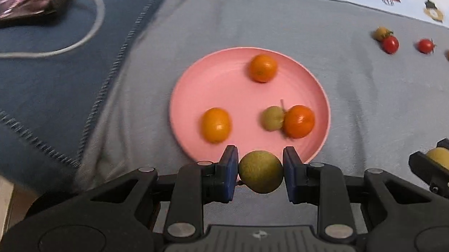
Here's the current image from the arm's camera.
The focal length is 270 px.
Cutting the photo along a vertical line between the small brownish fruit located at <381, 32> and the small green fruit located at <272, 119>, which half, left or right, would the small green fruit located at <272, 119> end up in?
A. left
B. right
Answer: A.
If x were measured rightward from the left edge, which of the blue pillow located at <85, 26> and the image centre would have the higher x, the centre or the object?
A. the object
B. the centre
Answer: B.
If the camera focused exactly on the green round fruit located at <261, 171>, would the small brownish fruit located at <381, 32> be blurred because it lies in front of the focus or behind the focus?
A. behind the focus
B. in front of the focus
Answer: A.
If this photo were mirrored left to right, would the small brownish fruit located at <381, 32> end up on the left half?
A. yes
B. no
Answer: A.
